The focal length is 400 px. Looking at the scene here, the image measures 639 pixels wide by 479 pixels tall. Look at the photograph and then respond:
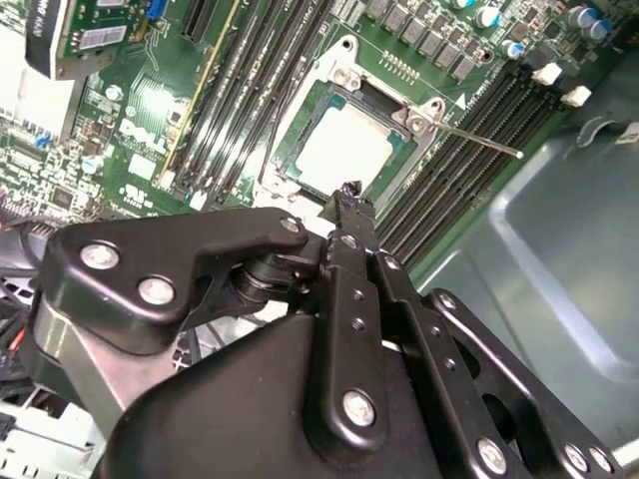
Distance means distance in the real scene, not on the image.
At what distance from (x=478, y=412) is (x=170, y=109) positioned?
20.3cm

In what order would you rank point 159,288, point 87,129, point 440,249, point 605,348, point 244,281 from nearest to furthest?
1. point 159,288
2. point 244,281
3. point 605,348
4. point 87,129
5. point 440,249

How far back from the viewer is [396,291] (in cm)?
11.2

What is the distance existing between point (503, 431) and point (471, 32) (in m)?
0.18

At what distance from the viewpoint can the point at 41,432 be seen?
23.0cm

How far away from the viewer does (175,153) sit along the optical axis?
0.650 ft

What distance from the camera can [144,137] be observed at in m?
0.22

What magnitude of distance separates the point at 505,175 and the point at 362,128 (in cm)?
8.9

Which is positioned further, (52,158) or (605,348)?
(52,158)

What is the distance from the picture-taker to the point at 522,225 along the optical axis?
0.21 m

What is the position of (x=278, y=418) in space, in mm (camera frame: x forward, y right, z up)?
(62, -6, -29)

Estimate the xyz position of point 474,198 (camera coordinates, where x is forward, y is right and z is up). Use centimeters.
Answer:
(23.0, 9.1, 2.3)

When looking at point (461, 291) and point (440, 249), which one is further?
point (440, 249)

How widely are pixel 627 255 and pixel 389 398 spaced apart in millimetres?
131

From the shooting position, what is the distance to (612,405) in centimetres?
12.4

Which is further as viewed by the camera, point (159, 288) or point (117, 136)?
point (117, 136)

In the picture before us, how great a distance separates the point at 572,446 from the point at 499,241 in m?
0.14

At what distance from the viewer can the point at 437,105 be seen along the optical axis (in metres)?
0.21

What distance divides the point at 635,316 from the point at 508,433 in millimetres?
80

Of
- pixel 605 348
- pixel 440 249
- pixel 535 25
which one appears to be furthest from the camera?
pixel 440 249

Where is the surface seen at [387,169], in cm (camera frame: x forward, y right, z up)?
(22.5, 4.0, 3.9)

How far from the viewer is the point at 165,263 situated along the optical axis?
0.249 feet

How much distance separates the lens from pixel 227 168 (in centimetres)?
22.5
